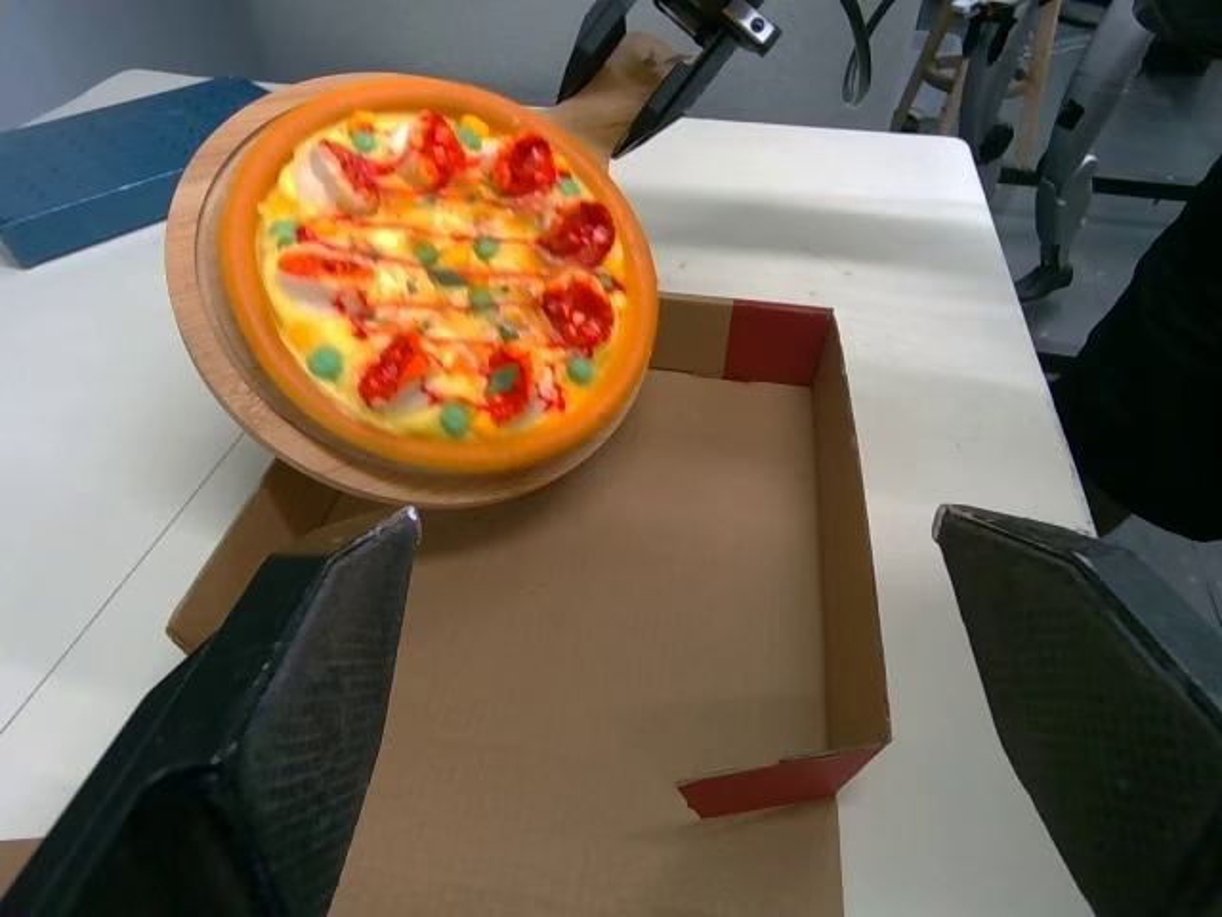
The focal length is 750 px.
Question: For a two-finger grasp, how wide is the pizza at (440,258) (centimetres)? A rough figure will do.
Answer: approximately 14 centimetres

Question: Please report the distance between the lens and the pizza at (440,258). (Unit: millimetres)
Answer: approximately 288 millimetres

